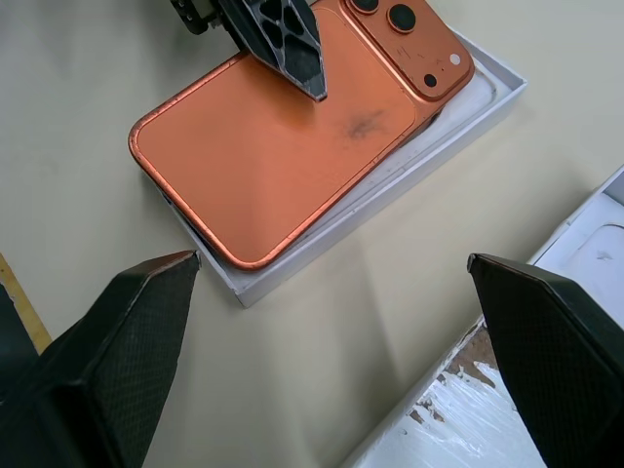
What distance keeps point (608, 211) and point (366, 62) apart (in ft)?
0.423

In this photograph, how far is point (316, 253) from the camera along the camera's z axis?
165 mm

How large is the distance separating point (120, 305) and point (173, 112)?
100 millimetres

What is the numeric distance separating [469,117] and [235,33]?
0.123 metres

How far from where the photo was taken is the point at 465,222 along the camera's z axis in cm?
17.5

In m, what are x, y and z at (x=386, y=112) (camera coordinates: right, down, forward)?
(0.034, -0.052, 0.163)

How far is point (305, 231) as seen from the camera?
14.6 centimetres

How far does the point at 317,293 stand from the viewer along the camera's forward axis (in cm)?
16.2

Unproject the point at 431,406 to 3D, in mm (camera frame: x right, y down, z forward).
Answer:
(44, 60, 133)

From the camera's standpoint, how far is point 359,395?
14.3 centimetres

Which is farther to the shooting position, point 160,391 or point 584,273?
point 584,273

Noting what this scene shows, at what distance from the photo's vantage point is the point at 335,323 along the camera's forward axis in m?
0.157

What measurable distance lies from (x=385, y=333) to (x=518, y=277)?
82 mm

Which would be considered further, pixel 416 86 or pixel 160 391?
pixel 416 86

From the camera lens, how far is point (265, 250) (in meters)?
0.139

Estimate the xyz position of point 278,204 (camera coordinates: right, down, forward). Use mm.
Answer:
(-11, -11, 144)

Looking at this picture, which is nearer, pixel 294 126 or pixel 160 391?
pixel 160 391

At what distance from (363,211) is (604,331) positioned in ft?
0.363

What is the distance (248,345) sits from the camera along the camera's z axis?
155 mm

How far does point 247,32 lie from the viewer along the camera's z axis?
0.143 meters

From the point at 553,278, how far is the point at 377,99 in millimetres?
113
